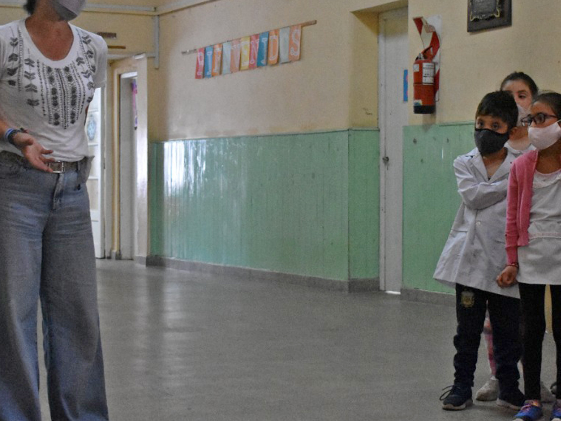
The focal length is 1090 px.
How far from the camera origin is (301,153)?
344 inches

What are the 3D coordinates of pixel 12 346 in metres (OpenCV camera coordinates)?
(-0.73, 0.37, 3.01)

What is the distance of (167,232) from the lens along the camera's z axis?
10966 mm

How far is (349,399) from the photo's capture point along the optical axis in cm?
391

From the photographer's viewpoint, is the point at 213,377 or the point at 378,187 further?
the point at 378,187

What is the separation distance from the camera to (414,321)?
6.23 metres

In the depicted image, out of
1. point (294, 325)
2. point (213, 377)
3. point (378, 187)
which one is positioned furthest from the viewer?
point (378, 187)

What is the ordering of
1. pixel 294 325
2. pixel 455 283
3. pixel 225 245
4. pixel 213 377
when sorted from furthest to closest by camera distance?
1. pixel 225 245
2. pixel 294 325
3. pixel 213 377
4. pixel 455 283

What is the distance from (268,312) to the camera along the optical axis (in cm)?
677

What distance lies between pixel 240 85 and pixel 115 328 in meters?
4.02

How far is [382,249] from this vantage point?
817cm

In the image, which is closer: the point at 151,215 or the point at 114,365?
the point at 114,365

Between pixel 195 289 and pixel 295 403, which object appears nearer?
pixel 295 403

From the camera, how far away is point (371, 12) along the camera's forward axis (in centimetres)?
809

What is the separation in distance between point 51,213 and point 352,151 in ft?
16.9

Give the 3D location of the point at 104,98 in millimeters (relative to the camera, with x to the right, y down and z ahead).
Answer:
(-1861, -1190, 11660)

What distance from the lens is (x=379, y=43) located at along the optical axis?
8.14m

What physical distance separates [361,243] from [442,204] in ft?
3.68

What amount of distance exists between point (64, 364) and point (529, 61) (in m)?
4.09

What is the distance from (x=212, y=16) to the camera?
10.1m

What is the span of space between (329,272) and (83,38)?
5.31 metres

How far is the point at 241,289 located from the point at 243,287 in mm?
156

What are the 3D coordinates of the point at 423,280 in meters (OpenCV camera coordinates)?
(0.97, 0.48, 7.39)
